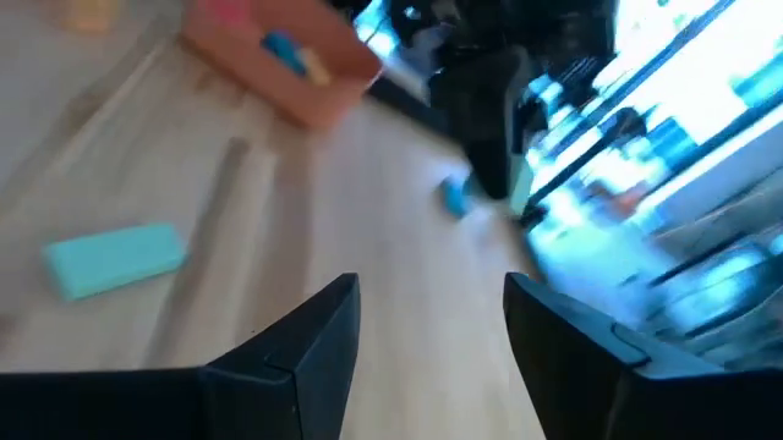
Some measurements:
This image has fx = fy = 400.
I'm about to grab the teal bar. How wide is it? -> 3.2 cm
